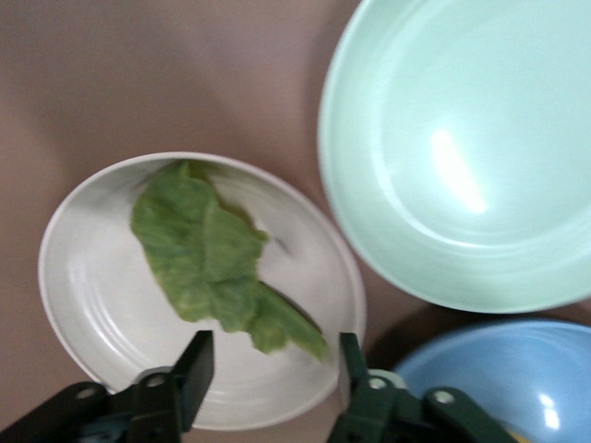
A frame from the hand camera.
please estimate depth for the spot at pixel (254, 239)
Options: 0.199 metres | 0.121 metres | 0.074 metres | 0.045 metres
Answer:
0.199 metres
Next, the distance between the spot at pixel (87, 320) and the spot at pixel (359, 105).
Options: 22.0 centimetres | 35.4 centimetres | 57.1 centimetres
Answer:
22.0 centimetres
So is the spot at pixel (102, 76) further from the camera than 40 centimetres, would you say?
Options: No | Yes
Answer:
No
